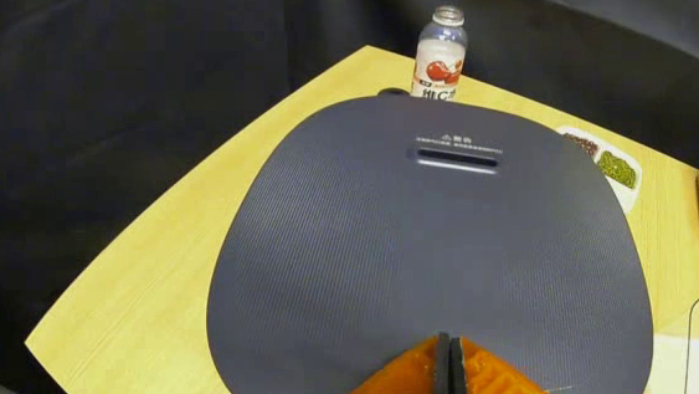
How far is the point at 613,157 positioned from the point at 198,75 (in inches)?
31.26

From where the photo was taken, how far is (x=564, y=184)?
6.92 inches

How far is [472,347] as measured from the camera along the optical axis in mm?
126

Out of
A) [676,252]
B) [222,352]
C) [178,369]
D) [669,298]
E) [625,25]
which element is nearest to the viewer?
[222,352]

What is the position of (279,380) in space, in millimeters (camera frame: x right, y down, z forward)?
(-29, 74, 128)

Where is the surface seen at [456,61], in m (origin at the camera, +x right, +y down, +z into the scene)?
(0.121, -0.185, 0.435)

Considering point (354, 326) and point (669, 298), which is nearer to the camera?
point (354, 326)

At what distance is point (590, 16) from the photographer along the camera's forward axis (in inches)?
20.67

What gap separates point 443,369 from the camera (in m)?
0.114

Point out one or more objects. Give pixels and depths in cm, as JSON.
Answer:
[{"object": "bottle", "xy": [441, 54], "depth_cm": 42.7}, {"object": "rice cooker", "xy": [427, 255], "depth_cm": 15.6}, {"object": "table", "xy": [140, 329], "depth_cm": 31.4}]

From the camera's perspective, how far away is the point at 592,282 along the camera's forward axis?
143 mm

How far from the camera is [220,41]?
73.3 cm

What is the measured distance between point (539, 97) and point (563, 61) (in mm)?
98

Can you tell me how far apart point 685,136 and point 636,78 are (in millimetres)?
179

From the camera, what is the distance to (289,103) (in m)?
0.567

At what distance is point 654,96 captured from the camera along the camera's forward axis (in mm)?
548

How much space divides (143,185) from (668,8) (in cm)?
112.8

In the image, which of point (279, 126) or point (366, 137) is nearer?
point (366, 137)
